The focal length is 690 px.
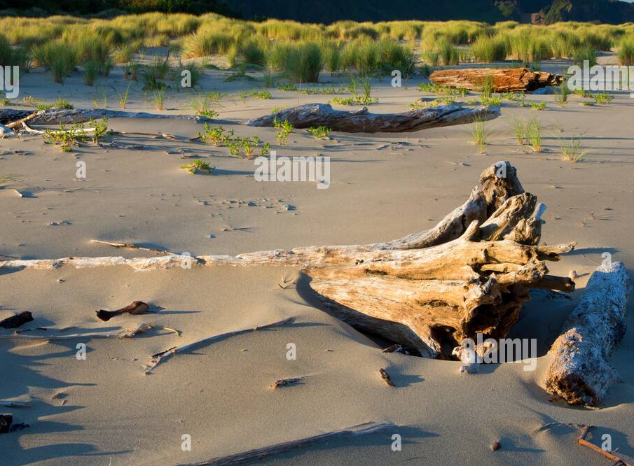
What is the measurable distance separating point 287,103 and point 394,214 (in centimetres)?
529

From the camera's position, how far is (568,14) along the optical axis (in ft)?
225

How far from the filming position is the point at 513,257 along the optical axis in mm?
2813

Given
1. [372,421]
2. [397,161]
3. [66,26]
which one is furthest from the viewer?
[66,26]

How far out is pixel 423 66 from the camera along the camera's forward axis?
13.6 metres

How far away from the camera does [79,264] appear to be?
3674 millimetres

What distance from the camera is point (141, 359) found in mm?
2747

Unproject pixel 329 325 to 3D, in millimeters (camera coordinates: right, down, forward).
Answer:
(54, 407, 3048)

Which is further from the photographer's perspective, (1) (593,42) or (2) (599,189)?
(1) (593,42)

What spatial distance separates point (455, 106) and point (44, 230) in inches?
200

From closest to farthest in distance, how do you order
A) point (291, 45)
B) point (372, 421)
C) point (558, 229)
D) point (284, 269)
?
point (372, 421)
point (284, 269)
point (558, 229)
point (291, 45)

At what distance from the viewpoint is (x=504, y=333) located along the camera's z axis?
2.97m

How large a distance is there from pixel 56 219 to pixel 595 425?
357 cm

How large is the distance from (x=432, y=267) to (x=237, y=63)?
11.9 m

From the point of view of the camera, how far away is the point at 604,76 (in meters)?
12.7

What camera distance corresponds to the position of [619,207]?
4973mm

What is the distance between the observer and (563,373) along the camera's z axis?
251cm

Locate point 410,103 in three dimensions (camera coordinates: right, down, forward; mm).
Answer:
(1284, -1786, 9484)

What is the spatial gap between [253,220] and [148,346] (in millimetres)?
1961

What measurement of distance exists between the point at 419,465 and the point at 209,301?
148 cm

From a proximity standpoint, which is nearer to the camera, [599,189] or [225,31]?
[599,189]

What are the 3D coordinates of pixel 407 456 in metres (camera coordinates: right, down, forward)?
(0.28, 0.69, 2.16)

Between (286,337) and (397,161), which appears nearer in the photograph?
(286,337)
